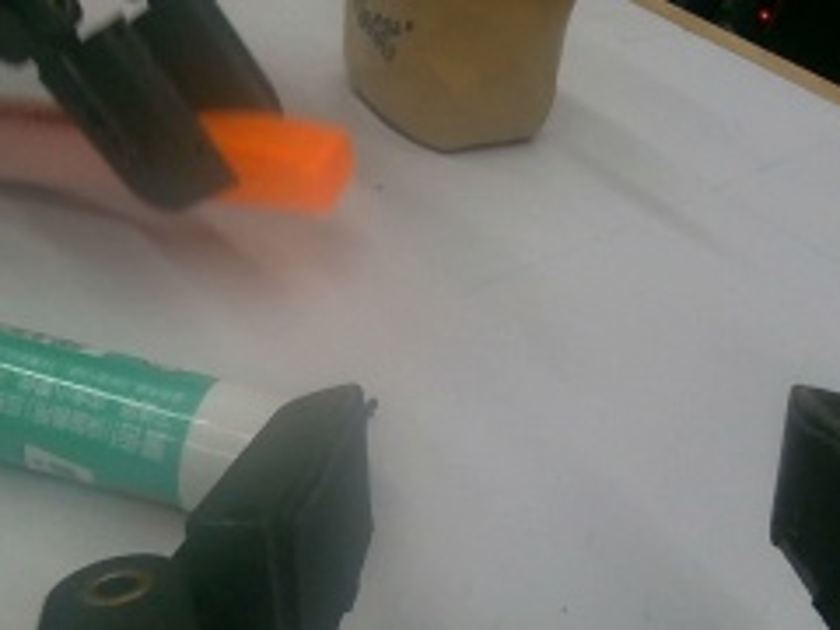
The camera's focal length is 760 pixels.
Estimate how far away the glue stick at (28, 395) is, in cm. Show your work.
Actual size ≈ 2.3 cm
Opposite edges: (11, 464), (44, 338)
Size in pixels = √((44 − 11)² + (464 − 338)²) = 130 px
Depth = focal length × actual size ÷ size in pixels = 760 × 2.3 ÷ 130 = 13.4 cm
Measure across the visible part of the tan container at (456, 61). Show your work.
Actual size ≈ 7.4 cm
Opposite edges: (351, 75), (554, 75)
Size in pixels = 554 − 351 = 203 px
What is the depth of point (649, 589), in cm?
15.7
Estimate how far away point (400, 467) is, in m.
0.167
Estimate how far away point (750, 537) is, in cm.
17.3
